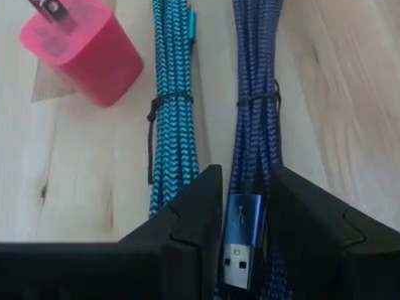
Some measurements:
**Sideways distance, fingertips to the pink charger plug located at (84,43)? Reply in plain English.**
Looks like 6.1 cm to the left.

**The pink charger plug located at (84,43) is how far from the camera? Reply in plain English.**
Estimated at 12.6 cm.

**The pink charger plug located at (84,43): how far above or below the gripper axis, as the wrist camera sees it? Reply in plain English.**
The pink charger plug located at (84,43) is 3.9 cm up.

